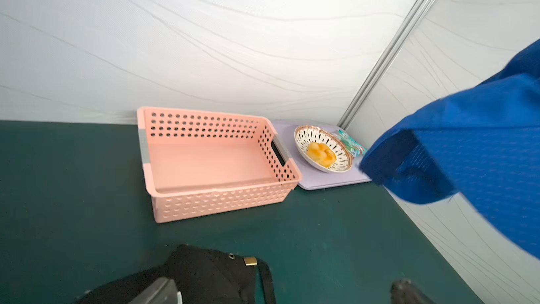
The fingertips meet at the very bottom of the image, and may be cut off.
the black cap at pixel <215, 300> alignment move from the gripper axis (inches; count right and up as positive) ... [-3.1, -6.4]
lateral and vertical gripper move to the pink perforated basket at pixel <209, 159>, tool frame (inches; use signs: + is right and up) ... [-6.5, -5.0]
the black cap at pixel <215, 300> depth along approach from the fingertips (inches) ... 4.1
